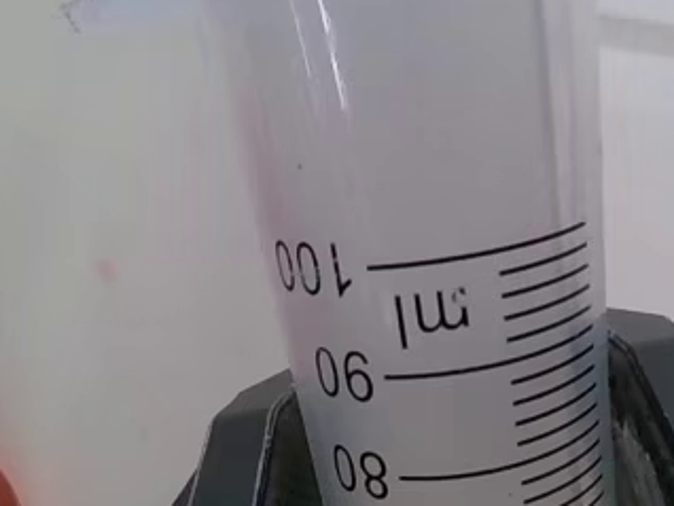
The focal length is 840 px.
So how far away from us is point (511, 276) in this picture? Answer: about 6.8 centimetres
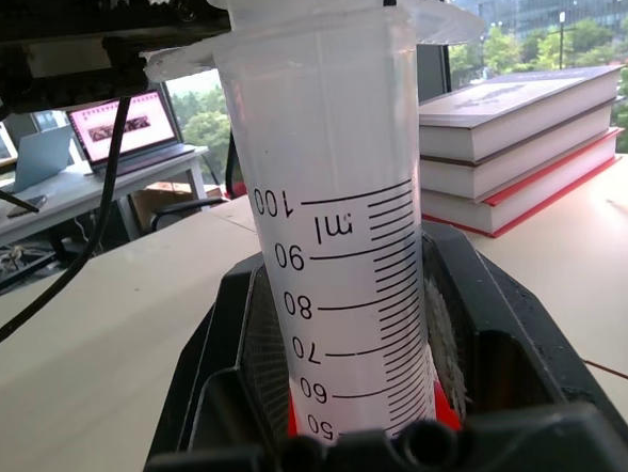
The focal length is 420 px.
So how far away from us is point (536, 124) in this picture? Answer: about 40.6 centimetres
